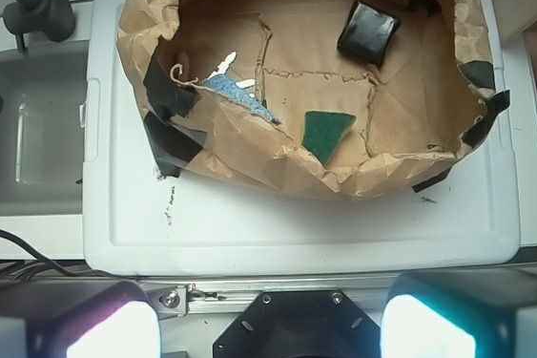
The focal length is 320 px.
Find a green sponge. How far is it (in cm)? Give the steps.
Position in the image: (327, 133)
Edge pixels: (304, 118), (339, 141)
Apparent size = √((339 − 304)² + (141 − 118)²) = 42 px
True size ≈ 3.6 cm
Depth = focal length × true size ÷ apparent size = 320 × 3.6 ÷ 42 = 27.4 cm
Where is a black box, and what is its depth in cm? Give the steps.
Position in the image: (369, 31)
Edge pixels: (357, 57), (378, 9)
Apparent size = √((378 − 357)² + (57 − 9)²) = 52 px
True size ≈ 4.4 cm
Depth = focal length × true size ÷ apparent size = 320 × 4.4 ÷ 52 = 27.1 cm
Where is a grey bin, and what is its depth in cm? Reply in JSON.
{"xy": [26, 133], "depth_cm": 32.2}
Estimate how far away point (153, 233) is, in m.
0.291
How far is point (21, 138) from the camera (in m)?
0.322
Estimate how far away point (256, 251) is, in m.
0.286
